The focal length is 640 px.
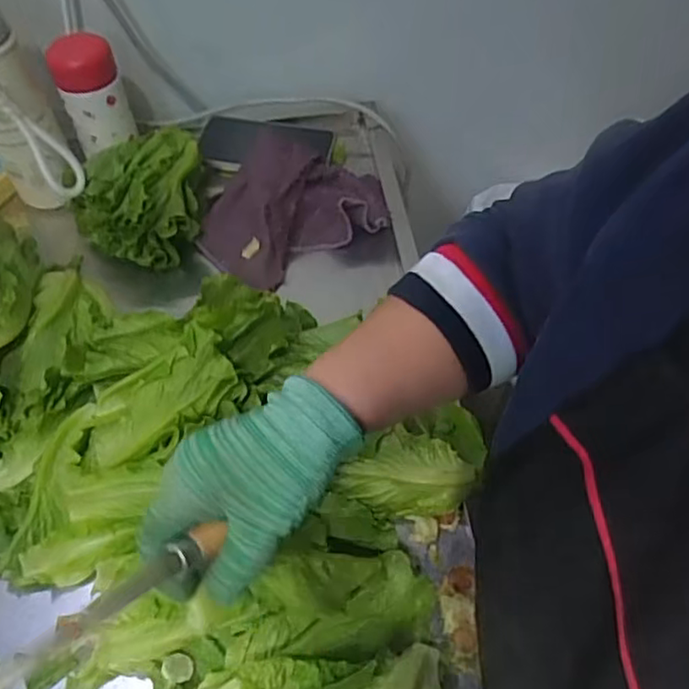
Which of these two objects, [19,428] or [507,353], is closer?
[507,353]

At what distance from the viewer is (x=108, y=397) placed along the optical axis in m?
0.510

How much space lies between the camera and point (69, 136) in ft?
2.524

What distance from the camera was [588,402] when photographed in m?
0.270

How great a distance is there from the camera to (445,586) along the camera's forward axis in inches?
18.71

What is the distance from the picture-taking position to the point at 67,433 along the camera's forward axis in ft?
1.700

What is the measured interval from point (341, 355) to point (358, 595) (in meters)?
0.190

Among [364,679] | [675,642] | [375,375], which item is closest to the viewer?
[675,642]

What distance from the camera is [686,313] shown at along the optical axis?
0.784ft

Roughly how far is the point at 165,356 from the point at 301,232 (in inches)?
9.84

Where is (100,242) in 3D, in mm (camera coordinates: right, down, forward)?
(-260, -108, 681)

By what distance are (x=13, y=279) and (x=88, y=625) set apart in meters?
0.308

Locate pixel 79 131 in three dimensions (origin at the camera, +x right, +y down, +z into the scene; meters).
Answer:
(-0.298, -0.240, 0.720)

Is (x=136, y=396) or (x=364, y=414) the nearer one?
(x=364, y=414)

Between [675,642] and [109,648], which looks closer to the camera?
[675,642]

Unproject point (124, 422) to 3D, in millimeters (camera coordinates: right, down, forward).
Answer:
(-171, 61, 497)

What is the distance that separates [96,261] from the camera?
2.364ft

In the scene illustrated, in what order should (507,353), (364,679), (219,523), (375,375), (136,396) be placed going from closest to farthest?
(219,523), (375,375), (507,353), (364,679), (136,396)

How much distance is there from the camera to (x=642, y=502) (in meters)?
0.240

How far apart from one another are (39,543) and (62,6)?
0.570 m

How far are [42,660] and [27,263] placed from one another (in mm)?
362

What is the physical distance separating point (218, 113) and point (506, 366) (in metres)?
0.596

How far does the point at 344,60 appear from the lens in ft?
3.597
